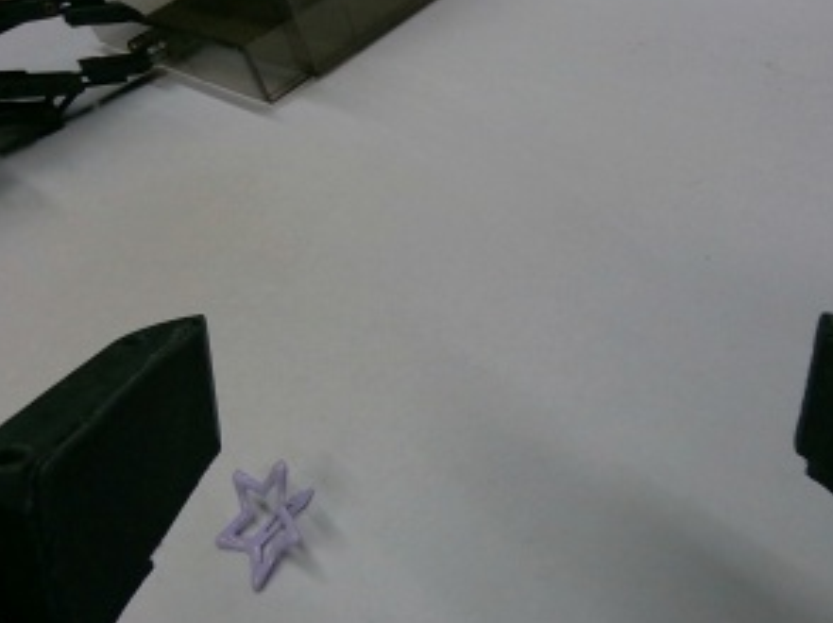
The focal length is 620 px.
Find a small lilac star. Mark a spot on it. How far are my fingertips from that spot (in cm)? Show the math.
Where the fingertips would meet: at (501, 329), depth ~ 11.2 cm
Small lilac star: at (276, 536), depth ~ 15.1 cm
Forward = object depth - fingertip depth = 15.1 - 11.2 = 3.9 cm
Right of the fingertips ~ -5.2 cm
Down from the fingertips ~ 5.3 cm
Straight-line distance = sqrt(forward**2 + right**2 + down**2) = sqrt(3.9**2 + (-5.2)**2 + 5.3**2) = 8.4 cm
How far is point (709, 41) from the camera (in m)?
0.263
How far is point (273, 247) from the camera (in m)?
0.233
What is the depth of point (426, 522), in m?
0.146
